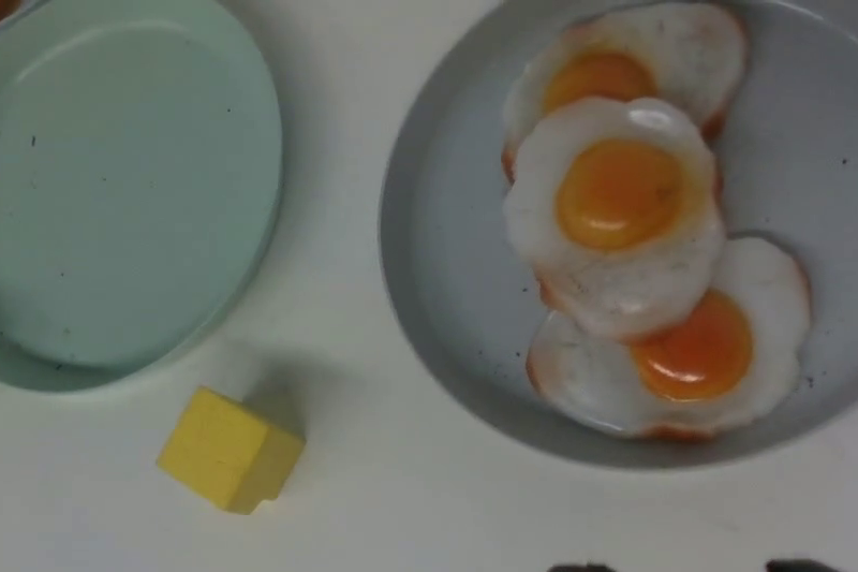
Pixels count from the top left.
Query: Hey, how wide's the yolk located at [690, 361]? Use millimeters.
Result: The yolk located at [690, 361]: about 26 mm.
